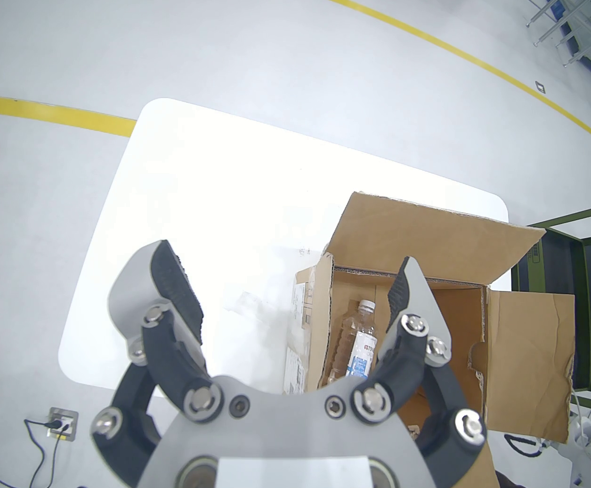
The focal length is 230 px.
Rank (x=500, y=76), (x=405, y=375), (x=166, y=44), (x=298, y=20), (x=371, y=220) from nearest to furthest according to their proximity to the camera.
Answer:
(x=405, y=375), (x=371, y=220), (x=166, y=44), (x=298, y=20), (x=500, y=76)

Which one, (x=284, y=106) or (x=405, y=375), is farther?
(x=284, y=106)

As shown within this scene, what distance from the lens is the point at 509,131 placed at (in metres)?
1.739

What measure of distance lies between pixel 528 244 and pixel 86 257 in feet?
2.409

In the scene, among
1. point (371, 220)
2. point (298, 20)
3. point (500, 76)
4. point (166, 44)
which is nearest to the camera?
point (371, 220)

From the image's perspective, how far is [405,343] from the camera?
0.081m

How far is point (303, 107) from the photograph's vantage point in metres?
1.313

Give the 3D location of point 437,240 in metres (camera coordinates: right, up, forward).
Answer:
(0.184, 0.004, 0.292)

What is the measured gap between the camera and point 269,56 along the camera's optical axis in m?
1.332

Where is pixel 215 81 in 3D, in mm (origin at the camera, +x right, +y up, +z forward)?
(-442, 902, 1216)

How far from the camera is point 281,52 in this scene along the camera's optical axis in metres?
1.360

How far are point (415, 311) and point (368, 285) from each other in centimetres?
41.7

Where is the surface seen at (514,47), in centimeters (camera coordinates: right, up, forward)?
(228.4, 204.1, 209.7)

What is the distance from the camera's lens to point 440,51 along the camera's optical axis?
1.735 m

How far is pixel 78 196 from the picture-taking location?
94.7 centimetres

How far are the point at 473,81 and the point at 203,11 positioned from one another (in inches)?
81.64

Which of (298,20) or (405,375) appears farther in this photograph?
(298,20)

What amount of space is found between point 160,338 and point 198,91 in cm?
148.0

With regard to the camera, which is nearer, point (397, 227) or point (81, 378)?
point (397, 227)

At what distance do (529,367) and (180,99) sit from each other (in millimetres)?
1599

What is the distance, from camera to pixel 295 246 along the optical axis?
484 millimetres

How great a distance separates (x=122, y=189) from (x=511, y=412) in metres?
0.798

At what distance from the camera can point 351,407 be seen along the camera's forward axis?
57mm
